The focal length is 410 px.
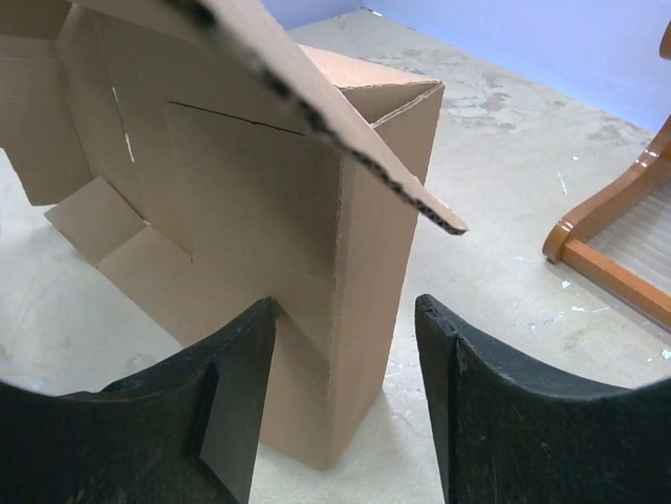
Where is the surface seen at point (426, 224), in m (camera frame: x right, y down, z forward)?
(0.071, -0.028, 0.349)

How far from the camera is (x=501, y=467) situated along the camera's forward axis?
68mm

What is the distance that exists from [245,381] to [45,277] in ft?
1.067

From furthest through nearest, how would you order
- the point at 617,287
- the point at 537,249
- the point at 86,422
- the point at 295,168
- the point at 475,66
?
the point at 475,66 > the point at 537,249 > the point at 617,287 > the point at 295,168 > the point at 86,422

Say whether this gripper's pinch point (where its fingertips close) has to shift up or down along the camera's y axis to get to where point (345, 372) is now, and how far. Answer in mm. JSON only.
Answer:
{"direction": "down", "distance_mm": 31}

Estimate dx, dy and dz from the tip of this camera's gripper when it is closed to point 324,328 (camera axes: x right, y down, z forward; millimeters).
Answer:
(-5, 9, -6)

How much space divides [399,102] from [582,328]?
0.733ft

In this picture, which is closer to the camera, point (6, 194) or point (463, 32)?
point (6, 194)

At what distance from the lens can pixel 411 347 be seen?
0.892 feet

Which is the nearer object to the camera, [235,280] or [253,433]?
[253,433]

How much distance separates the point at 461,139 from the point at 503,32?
0.221 metres

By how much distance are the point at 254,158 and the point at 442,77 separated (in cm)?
48.1

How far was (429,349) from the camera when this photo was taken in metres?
0.118

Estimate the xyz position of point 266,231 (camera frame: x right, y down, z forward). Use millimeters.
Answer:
(-25, -9, 139)

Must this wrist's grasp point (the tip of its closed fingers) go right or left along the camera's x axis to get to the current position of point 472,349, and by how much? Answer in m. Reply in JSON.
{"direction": "right", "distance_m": 0.030}

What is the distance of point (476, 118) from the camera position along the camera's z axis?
1.498 feet

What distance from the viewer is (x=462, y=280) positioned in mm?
305

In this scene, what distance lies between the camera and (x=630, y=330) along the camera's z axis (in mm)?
266

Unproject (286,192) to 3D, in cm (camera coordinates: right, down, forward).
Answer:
(-1.7, -1.9, 12.3)

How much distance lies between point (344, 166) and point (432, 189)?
0.288 m

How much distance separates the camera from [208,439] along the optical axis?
8.0 cm

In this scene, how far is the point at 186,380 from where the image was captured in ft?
0.249

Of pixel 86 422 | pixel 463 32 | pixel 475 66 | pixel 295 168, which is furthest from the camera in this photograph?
pixel 463 32

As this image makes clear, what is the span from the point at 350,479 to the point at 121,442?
0.196 meters

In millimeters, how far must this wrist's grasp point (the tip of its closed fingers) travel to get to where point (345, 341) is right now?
16

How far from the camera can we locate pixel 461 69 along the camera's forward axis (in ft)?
1.777

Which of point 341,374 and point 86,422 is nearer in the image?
point 86,422
